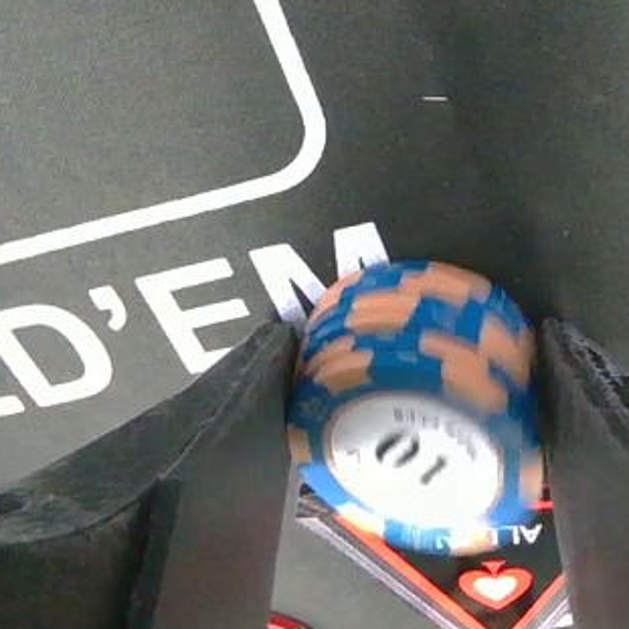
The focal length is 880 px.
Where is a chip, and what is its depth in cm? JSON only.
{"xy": [417, 454], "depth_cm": 12.3}
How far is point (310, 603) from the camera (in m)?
0.195
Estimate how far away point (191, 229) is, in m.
0.137
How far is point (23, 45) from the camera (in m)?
0.120
